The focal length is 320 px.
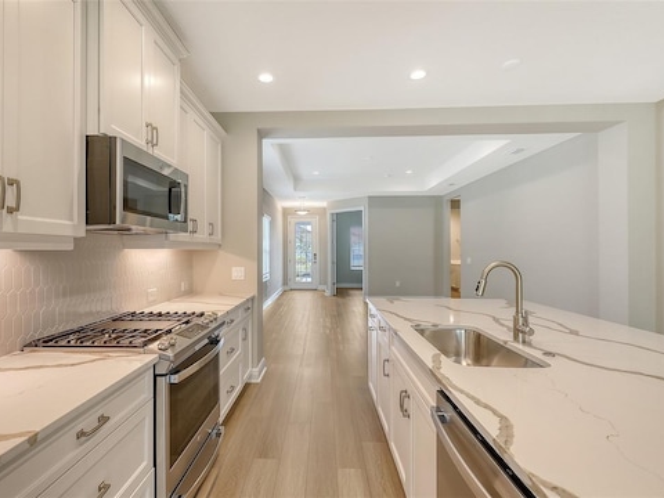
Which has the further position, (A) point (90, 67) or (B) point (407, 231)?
(B) point (407, 231)

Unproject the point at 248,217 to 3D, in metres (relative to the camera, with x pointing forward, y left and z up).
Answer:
(3.03, 0.84, 0.30)

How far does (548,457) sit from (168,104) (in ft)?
7.27

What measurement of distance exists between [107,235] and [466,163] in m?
4.99

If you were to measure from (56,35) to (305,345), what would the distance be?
12.5 ft

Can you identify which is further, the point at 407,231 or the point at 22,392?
the point at 407,231

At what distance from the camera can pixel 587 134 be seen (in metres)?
3.66

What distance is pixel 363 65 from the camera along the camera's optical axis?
7.73 feet

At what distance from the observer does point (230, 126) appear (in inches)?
119

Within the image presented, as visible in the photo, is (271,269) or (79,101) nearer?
(79,101)

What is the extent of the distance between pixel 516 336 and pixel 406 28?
187 centimetres

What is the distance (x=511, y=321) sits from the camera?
1.94 m

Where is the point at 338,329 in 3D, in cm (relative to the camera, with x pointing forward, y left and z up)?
(504, -6, -129)

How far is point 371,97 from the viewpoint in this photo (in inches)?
112

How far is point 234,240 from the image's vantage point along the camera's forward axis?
3013 mm

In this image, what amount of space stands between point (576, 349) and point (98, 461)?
183cm

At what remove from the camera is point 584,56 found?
239 cm

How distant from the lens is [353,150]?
4.69 meters

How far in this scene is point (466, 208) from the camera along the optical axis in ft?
20.4

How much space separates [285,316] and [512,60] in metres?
4.92

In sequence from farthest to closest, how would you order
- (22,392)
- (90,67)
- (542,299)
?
(542,299)
(90,67)
(22,392)

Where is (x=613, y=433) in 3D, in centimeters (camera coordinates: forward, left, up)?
(78, -63, -42)

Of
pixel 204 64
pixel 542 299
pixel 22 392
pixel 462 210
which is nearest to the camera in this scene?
pixel 22 392
